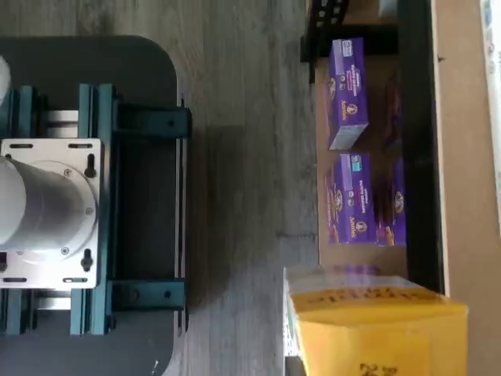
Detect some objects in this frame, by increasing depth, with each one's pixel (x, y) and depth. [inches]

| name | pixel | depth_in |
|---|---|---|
| black metal shelf | [410, 39] | 12.8 |
| purple box | [350, 204] | 28.7 |
| purple box | [346, 94] | 29.5 |
| purple box | [398, 223] | 29.9 |

